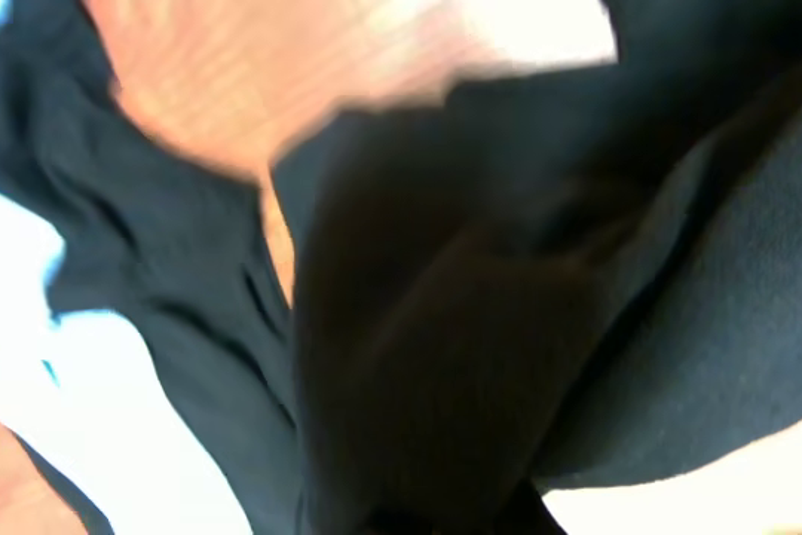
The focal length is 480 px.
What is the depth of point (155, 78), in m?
0.28
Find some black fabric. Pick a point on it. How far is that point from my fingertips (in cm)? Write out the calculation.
Where the fingertips would meet: at (462, 439), depth ≈ 9.5 cm
Black fabric: at (156, 222), depth ≈ 29.4 cm
Ahead = object depth − fingertip depth = 29.4 − 9.5 = 19.9 cm
Right of the fingertips ≈ -19.0 cm
Down from the fingertips ≈ -6.2 cm
Total distance = √(ahead² + right² + down²) = √(19.9² + (-19.0)² + (-6.2)²) = 28.2 cm
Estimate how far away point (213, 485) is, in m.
0.37
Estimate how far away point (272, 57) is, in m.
0.27
